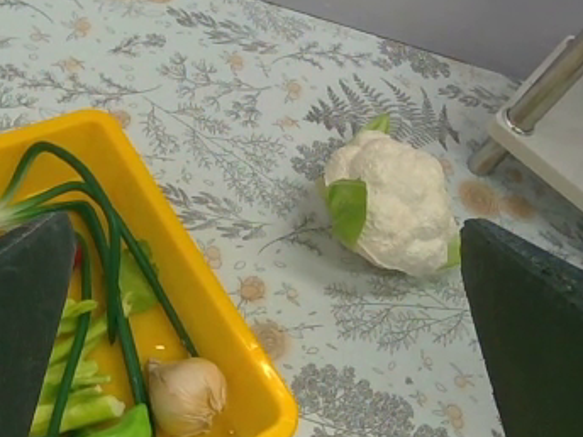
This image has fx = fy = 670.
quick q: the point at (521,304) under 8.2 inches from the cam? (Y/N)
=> Y
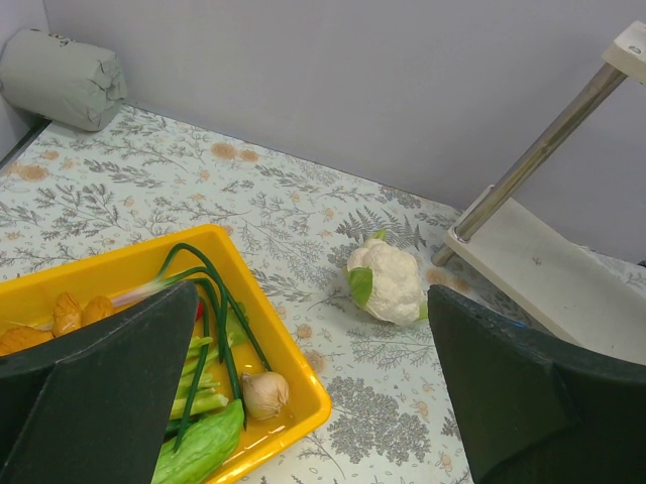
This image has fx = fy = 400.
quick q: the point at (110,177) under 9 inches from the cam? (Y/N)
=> N
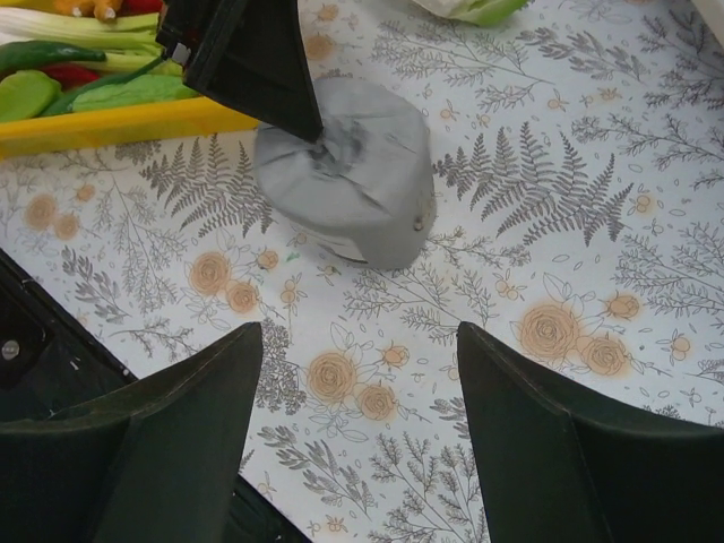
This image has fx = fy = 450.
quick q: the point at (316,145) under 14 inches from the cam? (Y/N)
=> Y
